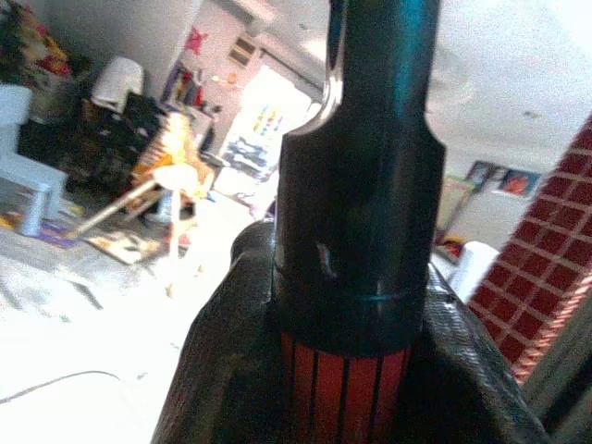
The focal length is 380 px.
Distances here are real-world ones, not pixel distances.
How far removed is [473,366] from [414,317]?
1.0cm

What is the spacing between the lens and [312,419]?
0.199 feet

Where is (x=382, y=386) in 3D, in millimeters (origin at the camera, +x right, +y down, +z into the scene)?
(13, 26, 58)

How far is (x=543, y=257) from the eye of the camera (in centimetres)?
68.8

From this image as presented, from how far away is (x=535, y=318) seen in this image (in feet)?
2.167

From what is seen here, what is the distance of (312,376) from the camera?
0.058 m

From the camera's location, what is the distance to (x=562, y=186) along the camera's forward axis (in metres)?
0.703

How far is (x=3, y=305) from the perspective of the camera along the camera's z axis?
1.272m

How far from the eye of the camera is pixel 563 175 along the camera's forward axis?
0.706 m

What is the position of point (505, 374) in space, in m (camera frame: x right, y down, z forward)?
(0.030, 0.022, 0.054)

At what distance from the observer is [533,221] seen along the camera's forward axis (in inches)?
28.66

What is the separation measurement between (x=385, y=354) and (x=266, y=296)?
21 mm

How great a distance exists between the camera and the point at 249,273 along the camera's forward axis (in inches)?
2.63

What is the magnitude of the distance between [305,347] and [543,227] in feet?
2.626

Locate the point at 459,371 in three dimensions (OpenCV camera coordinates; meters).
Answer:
(0.023, 0.022, 0.054)
